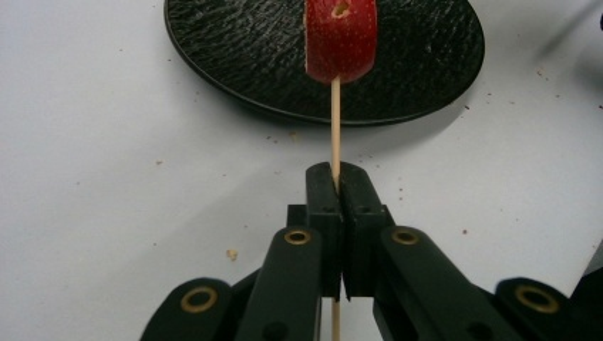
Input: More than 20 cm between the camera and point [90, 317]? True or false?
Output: false
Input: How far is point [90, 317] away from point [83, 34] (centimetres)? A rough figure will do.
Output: about 18 cm
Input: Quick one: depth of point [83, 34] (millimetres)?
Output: about 200 mm
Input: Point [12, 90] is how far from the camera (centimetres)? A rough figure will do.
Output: about 17 cm
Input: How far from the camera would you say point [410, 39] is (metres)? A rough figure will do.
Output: about 0.21 m
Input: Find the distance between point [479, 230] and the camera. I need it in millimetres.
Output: about 153 mm
